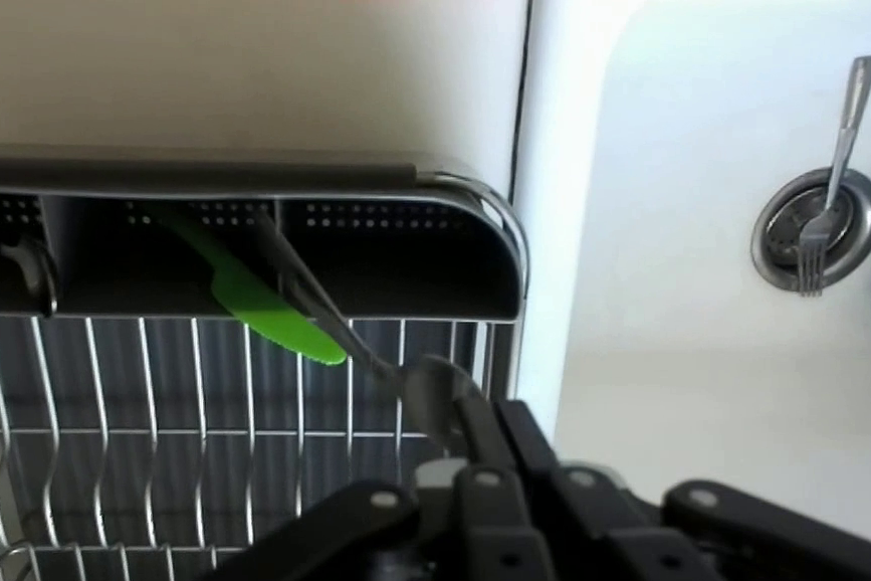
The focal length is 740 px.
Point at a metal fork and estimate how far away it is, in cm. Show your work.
Location: (821, 227)
Edges: (802, 294), (861, 56)
Apparent span = √((861 − 802)² + (294 − 56)²) = 245 px
True span ≈ 19.7 cm
Distance = focal length × true span ÷ apparent span = 740 × 19.7 ÷ 245 = 59.5 cm
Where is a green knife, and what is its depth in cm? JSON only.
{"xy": [249, 300], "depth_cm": 32.0}
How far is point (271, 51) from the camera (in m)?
0.415
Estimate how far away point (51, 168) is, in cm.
31.2
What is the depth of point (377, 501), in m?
0.119
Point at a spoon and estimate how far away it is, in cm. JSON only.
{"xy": [428, 383], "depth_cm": 18.8}
